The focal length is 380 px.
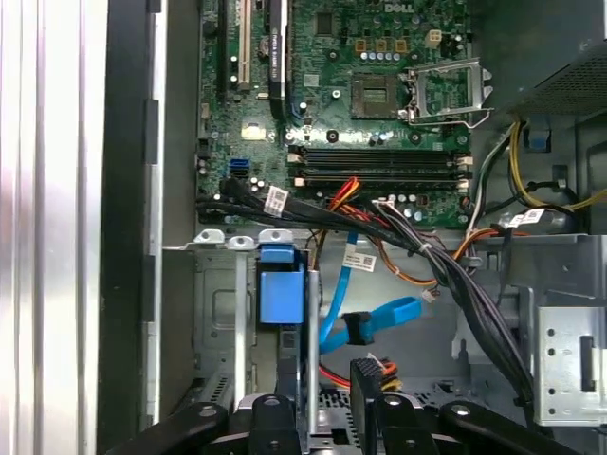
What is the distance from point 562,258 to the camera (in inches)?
8.71

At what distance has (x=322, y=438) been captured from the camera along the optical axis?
0.842 ft

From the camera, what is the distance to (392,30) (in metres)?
0.343

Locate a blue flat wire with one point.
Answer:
[375,321]

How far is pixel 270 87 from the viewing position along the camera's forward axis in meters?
0.272

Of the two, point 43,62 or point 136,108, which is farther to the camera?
point 43,62

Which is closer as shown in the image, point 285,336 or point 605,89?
point 285,336

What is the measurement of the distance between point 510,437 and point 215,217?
0.903ft

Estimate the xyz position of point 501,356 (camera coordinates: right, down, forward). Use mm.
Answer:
(120, 75, 223)

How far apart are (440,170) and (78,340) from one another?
366 millimetres

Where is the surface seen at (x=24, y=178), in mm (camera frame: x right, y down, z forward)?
(-260, -50, 349)

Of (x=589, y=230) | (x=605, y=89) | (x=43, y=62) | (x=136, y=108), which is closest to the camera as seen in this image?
(x=136, y=108)

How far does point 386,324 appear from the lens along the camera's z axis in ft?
0.576

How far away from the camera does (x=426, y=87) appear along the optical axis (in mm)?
341

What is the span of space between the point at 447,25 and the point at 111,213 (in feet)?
1.099

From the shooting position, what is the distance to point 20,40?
353 millimetres

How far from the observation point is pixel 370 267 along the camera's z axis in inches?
11.52

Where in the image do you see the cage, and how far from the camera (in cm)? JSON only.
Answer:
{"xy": [219, 318], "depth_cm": 34.3}

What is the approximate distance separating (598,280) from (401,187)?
16.0 centimetres
